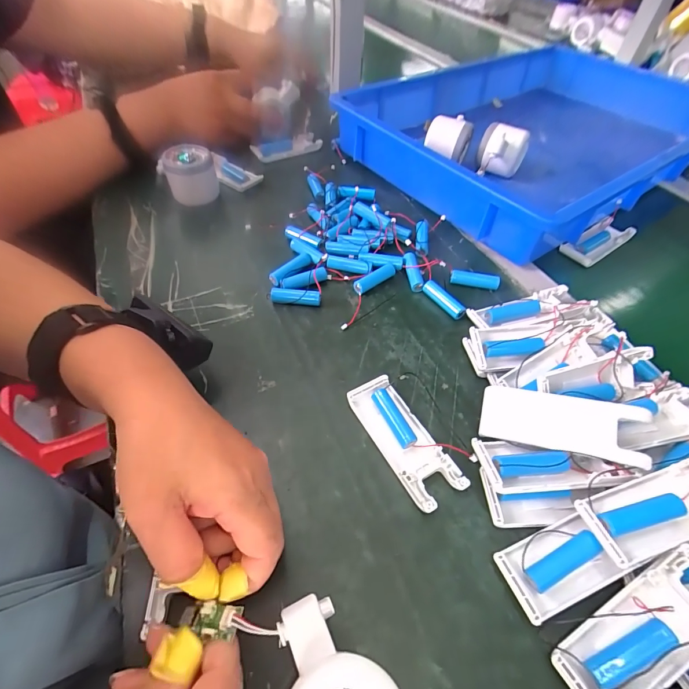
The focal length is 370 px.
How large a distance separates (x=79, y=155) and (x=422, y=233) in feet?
1.417

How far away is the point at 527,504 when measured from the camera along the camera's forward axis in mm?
262

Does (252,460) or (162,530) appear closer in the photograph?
(162,530)

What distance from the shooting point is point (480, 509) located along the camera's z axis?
0.260 metres

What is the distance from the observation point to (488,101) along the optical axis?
69.9 cm

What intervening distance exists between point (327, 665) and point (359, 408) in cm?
16.4

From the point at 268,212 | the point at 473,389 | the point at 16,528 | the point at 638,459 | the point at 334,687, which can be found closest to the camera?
the point at 334,687

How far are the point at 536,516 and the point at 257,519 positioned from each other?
0.634 ft

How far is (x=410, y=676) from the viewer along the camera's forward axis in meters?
0.207

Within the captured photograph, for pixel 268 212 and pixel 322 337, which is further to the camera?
pixel 268 212

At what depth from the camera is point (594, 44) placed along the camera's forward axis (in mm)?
915

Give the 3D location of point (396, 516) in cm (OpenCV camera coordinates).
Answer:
(3.6, 11.9, 25.6)

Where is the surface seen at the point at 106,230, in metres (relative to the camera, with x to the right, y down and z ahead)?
(-0.280, -0.135, 0.438)

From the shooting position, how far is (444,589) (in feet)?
0.761

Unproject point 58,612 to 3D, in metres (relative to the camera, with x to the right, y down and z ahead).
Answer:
(-0.154, 0.145, 0.200)

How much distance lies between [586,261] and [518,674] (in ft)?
1.275

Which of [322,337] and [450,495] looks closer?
[450,495]

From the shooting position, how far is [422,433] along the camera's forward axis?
0.954 feet

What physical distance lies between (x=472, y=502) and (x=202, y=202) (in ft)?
1.513

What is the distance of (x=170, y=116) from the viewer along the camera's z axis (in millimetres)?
563

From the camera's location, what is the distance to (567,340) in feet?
1.023

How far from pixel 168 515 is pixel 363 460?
0.139 meters

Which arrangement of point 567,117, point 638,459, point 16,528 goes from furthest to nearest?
point 567,117 → point 638,459 → point 16,528
